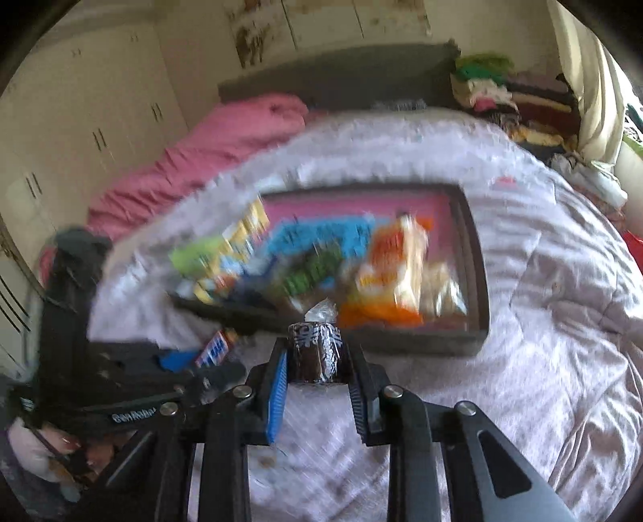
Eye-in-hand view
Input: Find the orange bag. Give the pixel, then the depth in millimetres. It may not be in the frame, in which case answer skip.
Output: x=394, y=265, 147 mm
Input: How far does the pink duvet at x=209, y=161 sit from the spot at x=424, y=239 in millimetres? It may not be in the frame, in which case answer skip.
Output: Somewhere around 760 mm.
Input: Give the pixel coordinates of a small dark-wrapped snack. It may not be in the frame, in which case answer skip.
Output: x=316, y=353
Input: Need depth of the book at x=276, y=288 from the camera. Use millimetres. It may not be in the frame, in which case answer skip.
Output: skip
